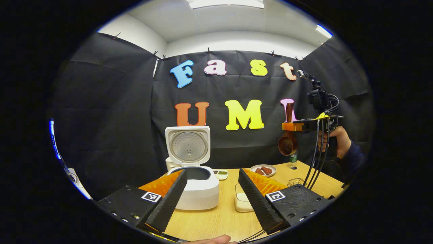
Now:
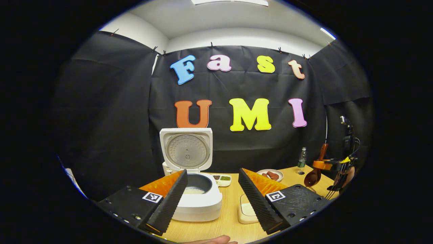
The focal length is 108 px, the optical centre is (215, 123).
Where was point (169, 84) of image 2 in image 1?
[169, 87]
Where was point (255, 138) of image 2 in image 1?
[250, 136]
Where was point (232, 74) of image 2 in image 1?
[227, 78]
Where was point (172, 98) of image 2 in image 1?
[172, 101]
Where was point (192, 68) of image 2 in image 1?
[190, 73]
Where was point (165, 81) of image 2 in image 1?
[165, 85]
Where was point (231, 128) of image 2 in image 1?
[227, 128]
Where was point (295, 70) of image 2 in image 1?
[287, 72]
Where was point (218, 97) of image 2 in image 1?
[215, 99]
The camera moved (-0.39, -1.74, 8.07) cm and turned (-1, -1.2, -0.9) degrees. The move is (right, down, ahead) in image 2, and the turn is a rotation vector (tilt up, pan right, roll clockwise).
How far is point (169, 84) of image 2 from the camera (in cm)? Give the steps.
Match in image 1: (169, 87)
Lens distortion: too large to triangulate
Estimated depth ≈ 83.9 cm
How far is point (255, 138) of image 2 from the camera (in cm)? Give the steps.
Match in image 1: (250, 136)
Lens distortion: small
With the camera's turn undone = (250, 136) rotated by (1, 1.2, 0.9) degrees = (252, 135)
Parallax in x = 252 − 255 = -3 px, too small to triangulate
Estimated depth ≈ 76.2 cm
